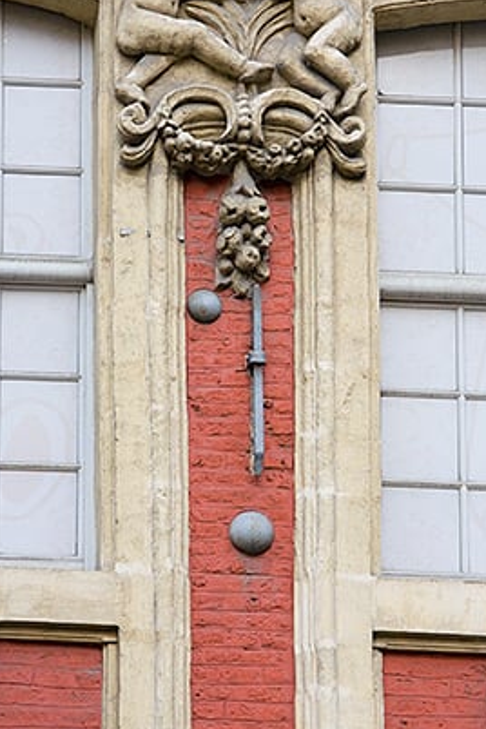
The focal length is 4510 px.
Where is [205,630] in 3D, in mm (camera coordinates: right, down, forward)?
(-142, 1018, 17277)

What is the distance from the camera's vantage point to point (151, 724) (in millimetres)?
17060

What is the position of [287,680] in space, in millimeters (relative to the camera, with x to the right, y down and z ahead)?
(170, 1210, 17249)

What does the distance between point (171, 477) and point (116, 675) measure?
820mm

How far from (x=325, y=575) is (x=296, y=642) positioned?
0.28m

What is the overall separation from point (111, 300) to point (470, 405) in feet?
5.00

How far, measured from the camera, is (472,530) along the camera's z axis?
17841 millimetres

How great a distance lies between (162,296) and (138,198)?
0.42 meters

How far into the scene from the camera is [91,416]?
17.8m

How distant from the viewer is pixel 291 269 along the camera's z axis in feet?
58.5

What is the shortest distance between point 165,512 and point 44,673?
78 cm

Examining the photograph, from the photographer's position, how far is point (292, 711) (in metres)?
17.2

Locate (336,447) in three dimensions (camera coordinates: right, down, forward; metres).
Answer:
(0.36, 0.32, 17.55)

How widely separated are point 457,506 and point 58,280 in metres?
1.82

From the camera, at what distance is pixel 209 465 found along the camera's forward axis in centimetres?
1750

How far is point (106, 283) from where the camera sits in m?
17.7

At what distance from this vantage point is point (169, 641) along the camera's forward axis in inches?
678

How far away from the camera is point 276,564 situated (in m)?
17.4
